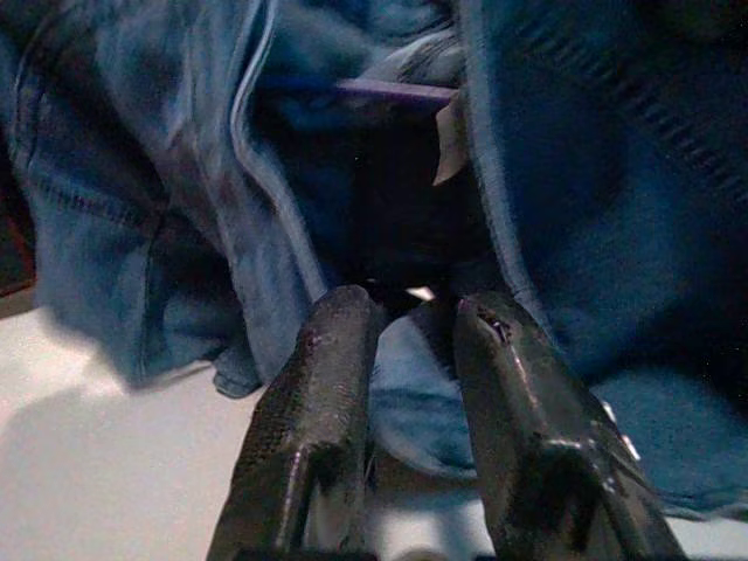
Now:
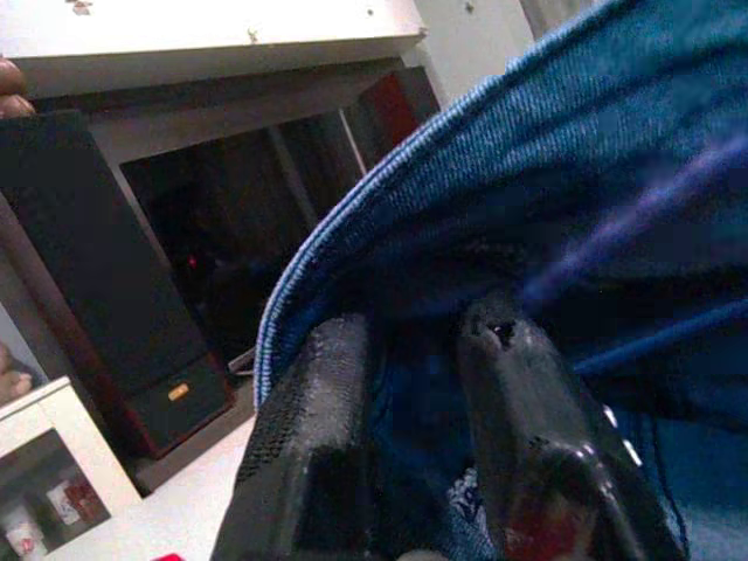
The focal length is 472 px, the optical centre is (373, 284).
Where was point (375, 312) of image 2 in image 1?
moved
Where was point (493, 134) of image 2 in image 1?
moved
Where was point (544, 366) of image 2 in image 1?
on the gripper
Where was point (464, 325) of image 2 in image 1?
on the gripper
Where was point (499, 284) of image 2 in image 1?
moved
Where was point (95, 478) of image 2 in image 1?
out of view
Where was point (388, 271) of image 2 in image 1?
moved
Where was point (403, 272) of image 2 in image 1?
moved
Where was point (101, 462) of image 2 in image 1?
out of view
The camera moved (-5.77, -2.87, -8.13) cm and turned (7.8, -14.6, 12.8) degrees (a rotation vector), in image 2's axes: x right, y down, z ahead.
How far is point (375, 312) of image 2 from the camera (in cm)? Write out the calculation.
In image 1: it moved, so can't triangulate
Estimated depth ≈ 9.6 cm
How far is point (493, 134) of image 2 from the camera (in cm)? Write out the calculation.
In image 1: it moved, so can't triangulate
Estimated depth ≈ 7.3 cm
